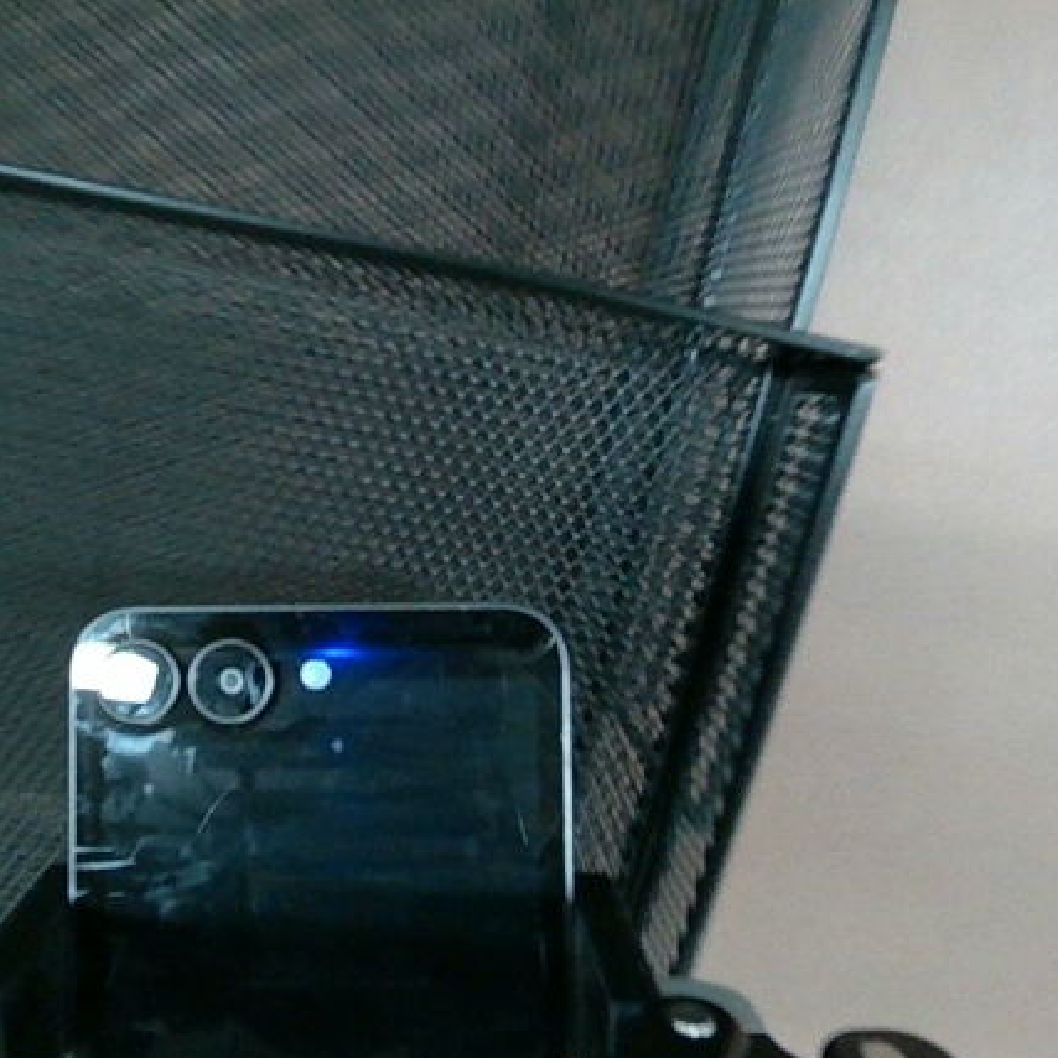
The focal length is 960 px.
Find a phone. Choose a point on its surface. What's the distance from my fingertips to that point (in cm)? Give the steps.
Where the fingertips would meet: pixel (337, 908), depth ≈ 16.4 cm
Phone: pixel (325, 875), depth ≈ 13.9 cm
Forward = object depth − fingertip depth = 13.9 − 16.4 = -2.5 cm
Right of the fingertips ≈ 0.0 cm
Down from the fingertips ≈ -1.4 cm
Distance = √(forward² + right² + down²) = √((-2.5)² + 0.0² + (-1.4)²) = 2.9 cm
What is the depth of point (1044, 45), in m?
0.27
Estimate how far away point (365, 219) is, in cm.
27.7
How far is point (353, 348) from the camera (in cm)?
28.3
